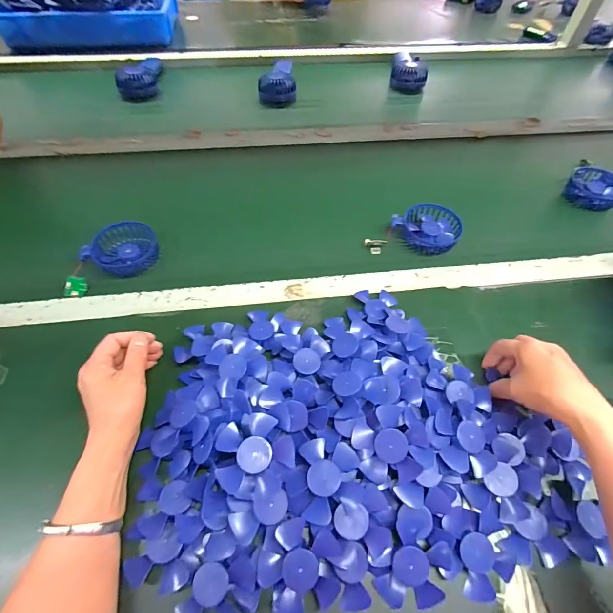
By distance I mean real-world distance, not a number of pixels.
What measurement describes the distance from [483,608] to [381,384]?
0.677ft

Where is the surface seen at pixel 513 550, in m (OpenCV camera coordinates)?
(0.193, 0.228, 0.345)

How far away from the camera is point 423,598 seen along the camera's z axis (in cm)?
32.7

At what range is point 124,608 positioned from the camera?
1.035 feet

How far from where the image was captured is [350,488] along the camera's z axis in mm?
350

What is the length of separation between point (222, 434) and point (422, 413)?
0.661 ft

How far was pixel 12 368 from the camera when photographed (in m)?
0.440

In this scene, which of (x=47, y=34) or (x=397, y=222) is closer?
(x=397, y=222)

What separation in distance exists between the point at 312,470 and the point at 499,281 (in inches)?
14.83

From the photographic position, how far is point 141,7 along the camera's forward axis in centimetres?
86.0

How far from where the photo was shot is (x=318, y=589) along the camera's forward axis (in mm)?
318

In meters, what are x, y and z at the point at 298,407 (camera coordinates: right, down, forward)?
(-0.008, 0.102, 0.369)

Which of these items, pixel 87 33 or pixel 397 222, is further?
pixel 87 33

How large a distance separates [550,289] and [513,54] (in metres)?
0.908

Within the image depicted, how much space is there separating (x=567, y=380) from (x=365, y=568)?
0.827 feet

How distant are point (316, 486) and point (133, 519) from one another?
6.99 inches

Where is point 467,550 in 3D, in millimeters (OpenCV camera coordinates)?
(148, 224, 339)

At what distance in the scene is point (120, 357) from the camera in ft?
1.304

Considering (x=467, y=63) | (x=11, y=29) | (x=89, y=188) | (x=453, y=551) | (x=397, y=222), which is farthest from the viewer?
(x=467, y=63)

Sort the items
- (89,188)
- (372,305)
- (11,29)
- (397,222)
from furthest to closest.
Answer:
(11,29) > (89,188) > (397,222) > (372,305)

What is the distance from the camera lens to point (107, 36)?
89.9 centimetres

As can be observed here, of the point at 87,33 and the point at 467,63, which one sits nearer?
the point at 87,33

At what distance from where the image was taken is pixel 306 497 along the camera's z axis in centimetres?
34.1
